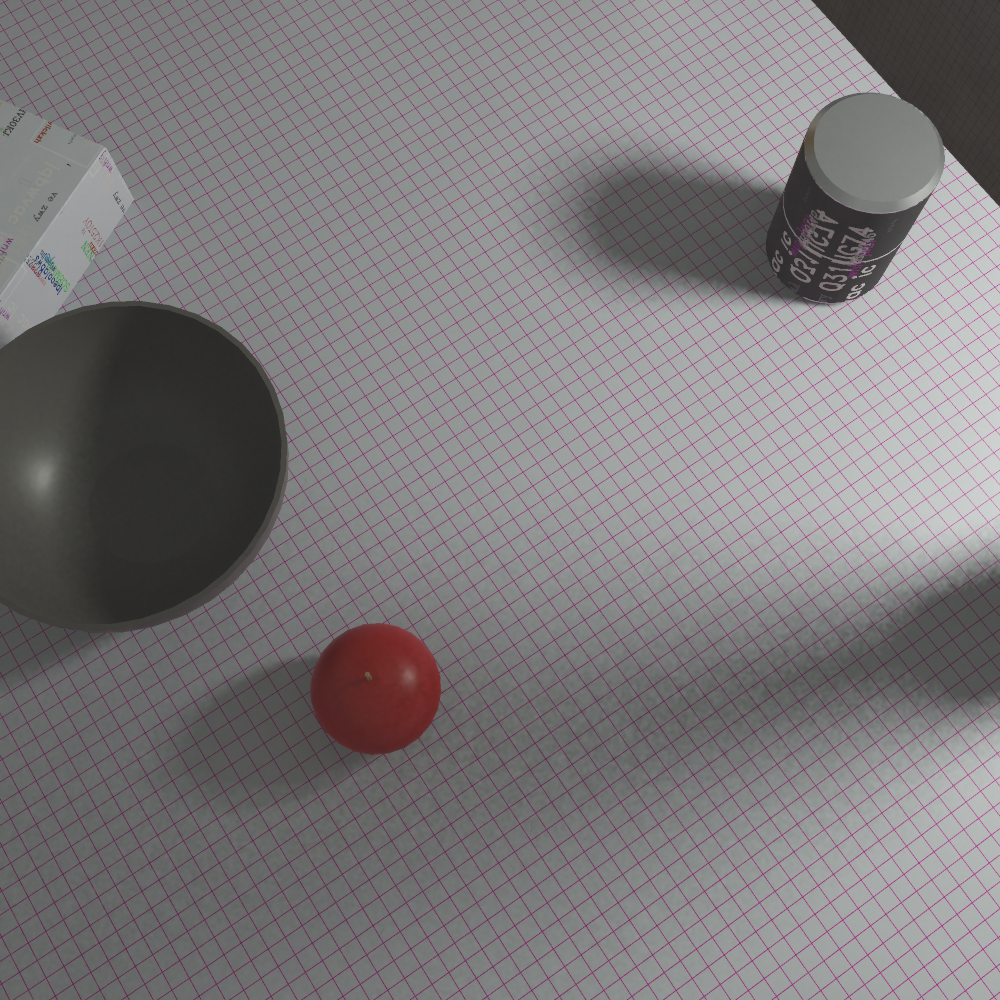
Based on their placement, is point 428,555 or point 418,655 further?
point 428,555

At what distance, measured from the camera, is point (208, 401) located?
0.692 meters

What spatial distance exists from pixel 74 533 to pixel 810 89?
53.1 cm

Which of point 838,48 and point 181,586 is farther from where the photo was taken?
point 838,48

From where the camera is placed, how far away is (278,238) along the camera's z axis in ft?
2.456

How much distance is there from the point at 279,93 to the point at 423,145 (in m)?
0.102

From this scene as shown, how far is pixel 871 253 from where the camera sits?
67.2 centimetres

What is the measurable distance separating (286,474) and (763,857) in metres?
0.318

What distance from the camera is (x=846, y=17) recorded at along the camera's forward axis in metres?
1.122

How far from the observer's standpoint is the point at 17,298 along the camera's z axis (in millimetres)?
690

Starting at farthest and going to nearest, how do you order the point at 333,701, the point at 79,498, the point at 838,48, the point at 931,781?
the point at 838,48, the point at 79,498, the point at 931,781, the point at 333,701

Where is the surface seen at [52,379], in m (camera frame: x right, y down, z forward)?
(-0.249, -0.067, 0.674)

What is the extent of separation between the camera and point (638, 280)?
73.8 centimetres

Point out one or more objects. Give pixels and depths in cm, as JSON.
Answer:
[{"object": "can", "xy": [853, 196], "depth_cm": 62.9}]

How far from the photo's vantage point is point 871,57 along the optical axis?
3.684ft

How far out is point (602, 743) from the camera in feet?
2.139

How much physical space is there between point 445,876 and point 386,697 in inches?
4.21

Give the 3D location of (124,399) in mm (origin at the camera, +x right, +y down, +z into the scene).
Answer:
(-216, -58, 697)
